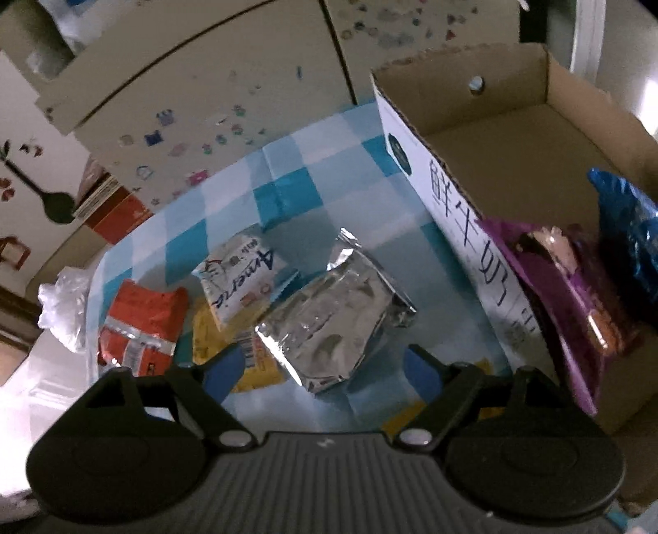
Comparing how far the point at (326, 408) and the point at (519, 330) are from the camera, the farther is the point at (326, 408).
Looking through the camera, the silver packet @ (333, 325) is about 13.3 cm away.
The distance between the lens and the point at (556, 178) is 18.2 cm.
